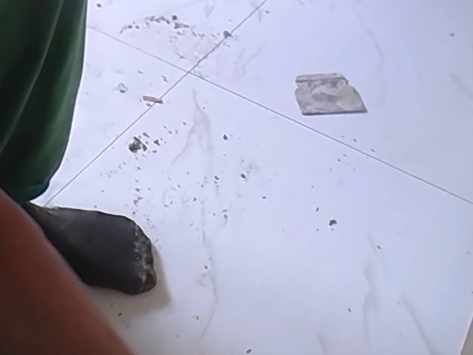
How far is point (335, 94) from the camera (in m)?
0.743
